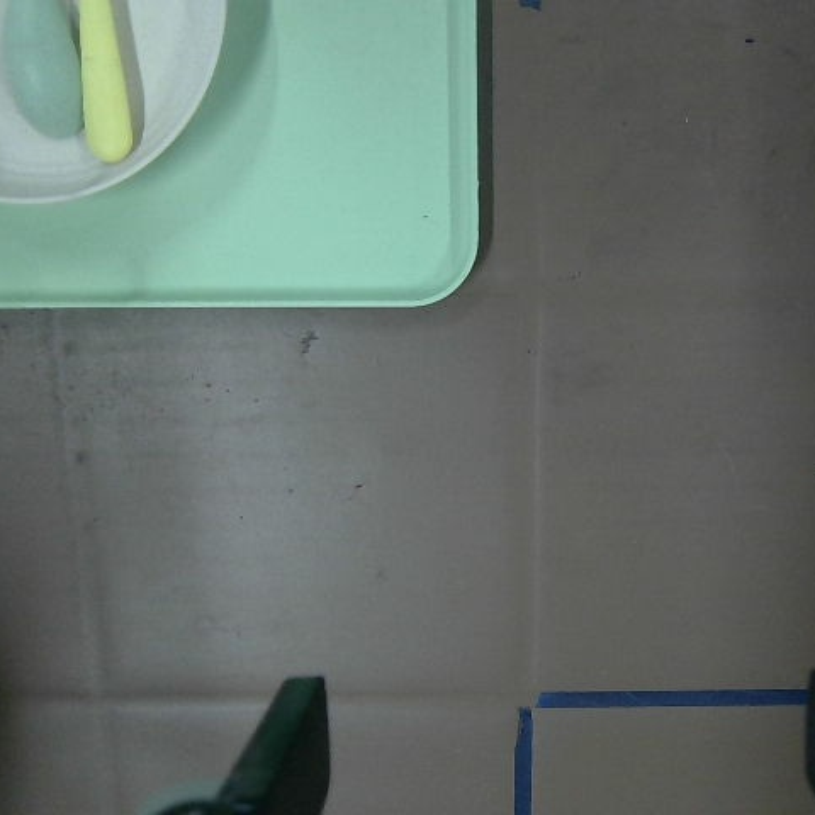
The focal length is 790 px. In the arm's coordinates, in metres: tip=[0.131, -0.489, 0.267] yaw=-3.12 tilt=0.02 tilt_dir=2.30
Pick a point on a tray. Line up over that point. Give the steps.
Tray: pixel (318, 185)
Where the gripper would land: (520, 450)
Offset right in the image ≈ -0.100 m
Offset up in the image ≈ 0.140 m
Image right, in the arm's axes = (cos(yaw), sin(yaw)) = (cos(-3.12), sin(-3.12)) = (-1.000, -0.022)
Image up, in the arm's axes = (-sin(yaw), cos(yaw)) = (0.022, -1.000)
Move = offset right × image right + offset up × image up = -0.100 × (-1.000, -0.022) + 0.140 × (0.022, -1.000) = (0.103, -0.138) m
Goal = tip + move = (0.131, -0.489) + (0.103, -0.138) = (0.234, -0.627) m
Distance to move = √(0.103² + (-0.138)²) = 0.172 m
Already lined up (within 0.02 m)? 0.172 ≥ 0.02, so no
